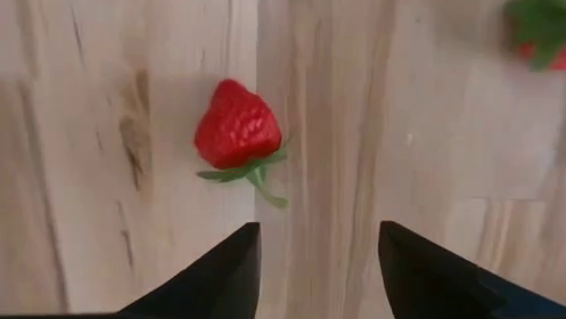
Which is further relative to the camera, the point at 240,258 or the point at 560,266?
the point at 560,266

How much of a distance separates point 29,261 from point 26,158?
0.161 feet

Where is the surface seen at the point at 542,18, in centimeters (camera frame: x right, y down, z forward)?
(9.4, -5.1, 13.2)

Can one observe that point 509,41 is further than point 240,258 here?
Yes

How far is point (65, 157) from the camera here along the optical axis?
15.9 cm

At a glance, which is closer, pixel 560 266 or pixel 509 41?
pixel 509 41

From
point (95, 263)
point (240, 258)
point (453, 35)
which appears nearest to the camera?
point (240, 258)

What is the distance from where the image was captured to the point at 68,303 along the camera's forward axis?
175mm

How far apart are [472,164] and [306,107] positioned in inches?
3.06

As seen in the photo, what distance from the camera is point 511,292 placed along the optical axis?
62 millimetres

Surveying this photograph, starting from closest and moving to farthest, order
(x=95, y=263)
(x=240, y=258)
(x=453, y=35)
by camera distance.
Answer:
1. (x=240, y=258)
2. (x=453, y=35)
3. (x=95, y=263)

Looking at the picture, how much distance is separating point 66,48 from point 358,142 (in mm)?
125

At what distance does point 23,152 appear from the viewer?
0.159 metres

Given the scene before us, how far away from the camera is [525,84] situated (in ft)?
0.505

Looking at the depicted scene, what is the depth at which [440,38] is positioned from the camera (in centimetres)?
15.0

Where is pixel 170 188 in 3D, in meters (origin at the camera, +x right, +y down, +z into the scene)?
(-0.049, 0.013, 0.163)

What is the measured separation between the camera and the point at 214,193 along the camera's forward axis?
0.163 metres

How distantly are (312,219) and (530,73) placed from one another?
111 millimetres

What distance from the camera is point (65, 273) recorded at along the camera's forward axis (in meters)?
0.171

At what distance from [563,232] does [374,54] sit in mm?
124

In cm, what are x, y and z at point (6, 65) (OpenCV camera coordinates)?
(-11.1, -3.8, 15.1)

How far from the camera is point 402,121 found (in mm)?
157

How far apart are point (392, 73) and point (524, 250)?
0.107 meters
